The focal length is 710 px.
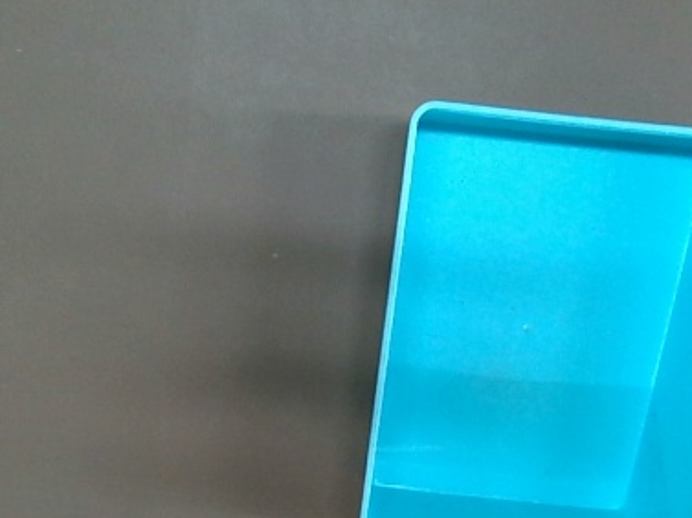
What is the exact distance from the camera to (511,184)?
1.771ft

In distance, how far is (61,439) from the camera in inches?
22.64

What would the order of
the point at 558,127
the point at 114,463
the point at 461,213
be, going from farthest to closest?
the point at 114,463 > the point at 461,213 > the point at 558,127

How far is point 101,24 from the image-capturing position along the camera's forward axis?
518 millimetres

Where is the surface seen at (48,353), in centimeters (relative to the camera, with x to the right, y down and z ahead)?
(-24.2, 7.7, 56.2)

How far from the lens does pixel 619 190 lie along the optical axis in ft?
1.775

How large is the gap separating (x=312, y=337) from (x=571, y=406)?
0.710 feet

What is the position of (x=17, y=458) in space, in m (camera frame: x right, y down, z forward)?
(-0.280, 0.169, 0.578)

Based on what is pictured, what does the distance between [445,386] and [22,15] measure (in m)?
0.421

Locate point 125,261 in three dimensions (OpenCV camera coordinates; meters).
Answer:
(-0.172, 0.003, 0.549)

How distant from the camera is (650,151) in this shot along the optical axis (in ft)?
1.753

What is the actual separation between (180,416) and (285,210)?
0.626 ft

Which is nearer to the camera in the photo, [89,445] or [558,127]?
[558,127]

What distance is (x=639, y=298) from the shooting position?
0.557 metres

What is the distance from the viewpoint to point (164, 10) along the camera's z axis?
20.37 inches

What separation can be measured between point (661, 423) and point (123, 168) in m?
0.457

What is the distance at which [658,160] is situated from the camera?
1.763 ft

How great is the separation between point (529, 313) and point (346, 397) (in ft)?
0.522

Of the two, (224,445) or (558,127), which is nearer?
(558,127)

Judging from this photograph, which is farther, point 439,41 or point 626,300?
point 626,300

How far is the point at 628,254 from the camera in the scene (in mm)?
551

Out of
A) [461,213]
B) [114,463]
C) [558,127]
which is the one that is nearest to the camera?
[558,127]

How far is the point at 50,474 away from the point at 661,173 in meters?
0.545
